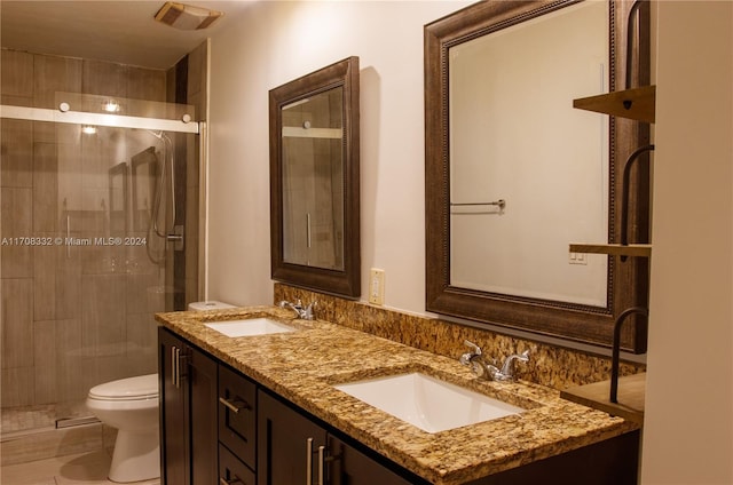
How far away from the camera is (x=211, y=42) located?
3518mm

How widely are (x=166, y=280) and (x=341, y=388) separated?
2.31 m

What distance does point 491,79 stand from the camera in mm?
1589

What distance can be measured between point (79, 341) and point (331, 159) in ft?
6.72

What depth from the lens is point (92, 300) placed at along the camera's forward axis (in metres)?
3.38

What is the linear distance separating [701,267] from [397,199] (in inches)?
55.8

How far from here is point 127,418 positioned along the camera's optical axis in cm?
293

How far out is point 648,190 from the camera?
48.9 inches

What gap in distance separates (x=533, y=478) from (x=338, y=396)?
0.45 meters

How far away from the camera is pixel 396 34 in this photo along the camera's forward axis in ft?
6.50

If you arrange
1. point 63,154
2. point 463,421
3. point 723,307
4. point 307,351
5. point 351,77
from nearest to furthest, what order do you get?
1. point 723,307
2. point 463,421
3. point 307,351
4. point 351,77
5. point 63,154

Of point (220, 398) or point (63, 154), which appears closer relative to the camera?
point (220, 398)

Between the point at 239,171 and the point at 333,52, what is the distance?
1057mm

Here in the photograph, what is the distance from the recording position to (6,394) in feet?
11.4

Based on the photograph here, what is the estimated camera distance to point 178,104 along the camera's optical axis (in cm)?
360

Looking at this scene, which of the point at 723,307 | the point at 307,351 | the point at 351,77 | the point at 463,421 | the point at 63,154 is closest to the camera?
the point at 723,307

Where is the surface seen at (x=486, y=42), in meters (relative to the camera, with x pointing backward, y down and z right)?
(-1.60, -0.53, 0.32)

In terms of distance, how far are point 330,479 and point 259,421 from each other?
38cm

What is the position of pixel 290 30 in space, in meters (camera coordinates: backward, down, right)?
(-2.68, -0.93, -0.33)

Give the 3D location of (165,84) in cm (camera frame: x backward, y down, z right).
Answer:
(-410, -107, -135)

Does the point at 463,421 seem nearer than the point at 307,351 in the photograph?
Yes

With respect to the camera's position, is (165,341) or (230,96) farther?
(230,96)

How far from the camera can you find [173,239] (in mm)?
3529
